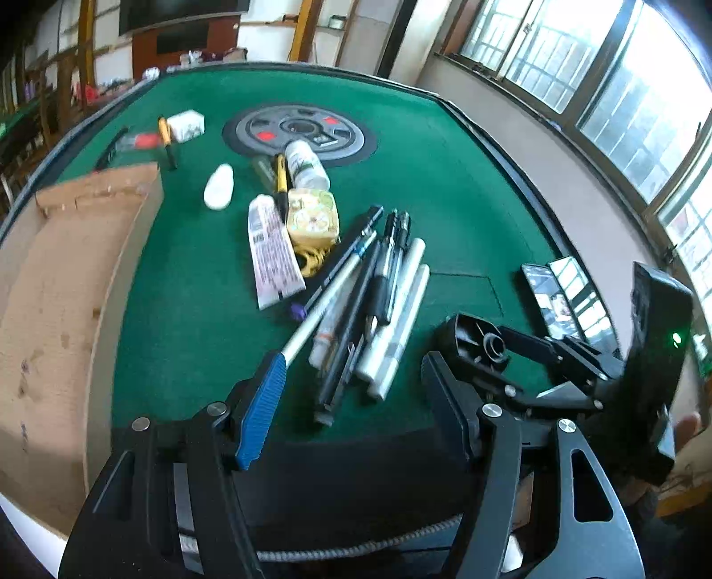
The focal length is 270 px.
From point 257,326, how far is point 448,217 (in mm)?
246

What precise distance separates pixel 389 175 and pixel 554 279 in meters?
0.251

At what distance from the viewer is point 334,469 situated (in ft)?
0.455

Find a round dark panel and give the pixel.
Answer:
(300, 135)

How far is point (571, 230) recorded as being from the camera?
0.825m

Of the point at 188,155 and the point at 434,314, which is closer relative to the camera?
the point at 434,314

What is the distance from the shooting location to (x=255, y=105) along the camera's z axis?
368mm

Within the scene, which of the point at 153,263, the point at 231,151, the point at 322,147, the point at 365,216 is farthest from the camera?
the point at 322,147

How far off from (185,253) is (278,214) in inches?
3.34

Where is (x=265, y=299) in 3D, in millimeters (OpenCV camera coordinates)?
(-61, 5, 186)

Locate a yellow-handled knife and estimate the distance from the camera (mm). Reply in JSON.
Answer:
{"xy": [167, 143], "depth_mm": 248}

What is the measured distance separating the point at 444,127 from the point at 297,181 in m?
0.448

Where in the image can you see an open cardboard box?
[66,289]

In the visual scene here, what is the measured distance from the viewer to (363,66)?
164.7 centimetres

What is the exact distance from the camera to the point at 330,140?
1.106 ft

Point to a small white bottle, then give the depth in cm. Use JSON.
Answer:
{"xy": [306, 164], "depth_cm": 23.9}

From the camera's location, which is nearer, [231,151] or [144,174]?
[144,174]

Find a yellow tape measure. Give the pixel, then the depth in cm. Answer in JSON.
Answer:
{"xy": [312, 218], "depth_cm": 22.0}

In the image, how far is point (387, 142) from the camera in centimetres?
37.7

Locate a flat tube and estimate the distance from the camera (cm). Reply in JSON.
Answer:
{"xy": [271, 254], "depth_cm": 19.7}

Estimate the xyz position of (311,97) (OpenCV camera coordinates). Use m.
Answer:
(-0.078, -0.375, 0.429)

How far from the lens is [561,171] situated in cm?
82.3

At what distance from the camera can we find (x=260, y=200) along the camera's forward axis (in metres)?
0.218
